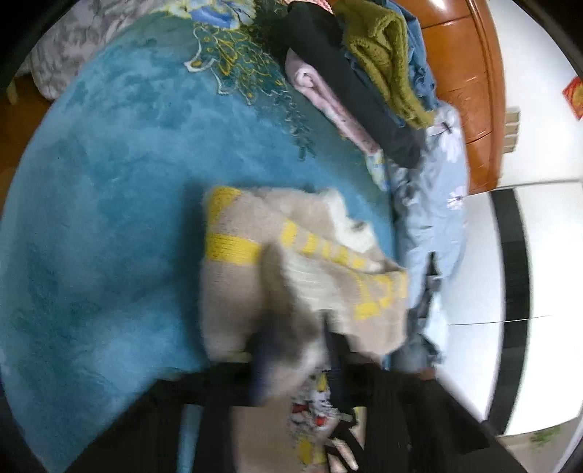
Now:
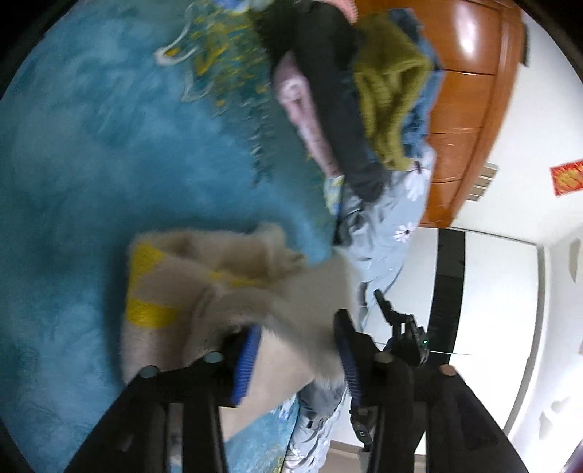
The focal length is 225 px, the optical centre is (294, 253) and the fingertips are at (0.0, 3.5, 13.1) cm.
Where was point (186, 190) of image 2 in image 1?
[241, 159]
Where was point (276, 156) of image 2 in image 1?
[313, 135]
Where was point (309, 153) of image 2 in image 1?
[343, 133]
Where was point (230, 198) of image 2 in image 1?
[282, 167]
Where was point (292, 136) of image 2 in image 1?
[321, 118]
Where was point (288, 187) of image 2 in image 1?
[331, 162]
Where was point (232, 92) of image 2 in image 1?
[256, 86]
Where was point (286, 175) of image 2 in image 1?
[327, 150]
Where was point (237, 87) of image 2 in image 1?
[258, 82]
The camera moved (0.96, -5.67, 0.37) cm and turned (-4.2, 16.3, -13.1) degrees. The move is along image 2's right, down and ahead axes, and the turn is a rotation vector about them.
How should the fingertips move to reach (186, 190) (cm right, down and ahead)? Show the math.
Match in image 1: (241, 159)
Lens distortion: noticeable, but triangulation still works here
Without the rotation = (241, 159) rotated by (4.2, -16.3, 13.1) degrees = (193, 109)
Shift in y = 109 - 190 = -81 px
Pixels from centre = 109 - 253 = -144 px
Depth = (focal length * move down - pixels from centre * move ahead) / shift = (225 * (-5.67) - (-144) * 0.37) / (-81) = (-1275.75 - (-53.28)) / (-81) = -1222.47 / (-81) = 15.1 cm
Right of the camera ~ -8.1 cm
Down from the camera ~ -4.9 cm
From the fingertips = (right, down, depth) - fingertips = (-8.1, -4.9, 15.1) - (0.0, 3.5, 13.1) = (-8.1, -8.4, 2.0) cm
Between the fingers? no
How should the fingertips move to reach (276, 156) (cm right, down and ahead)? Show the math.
Match in image 1: (313, 135)
Lens distortion: too large to triangulate
Estimated depth ~ 24.1 cm
Right of the camera ~ -2.0 cm
Down from the camera ~ -11.2 cm
From the fingertips = (right, down, depth) - fingertips = (-2.0, -11.2, 24.1) - (0.0, 3.5, 13.1) = (-2.0, -14.7, 11.0) cm
Between the fingers? no
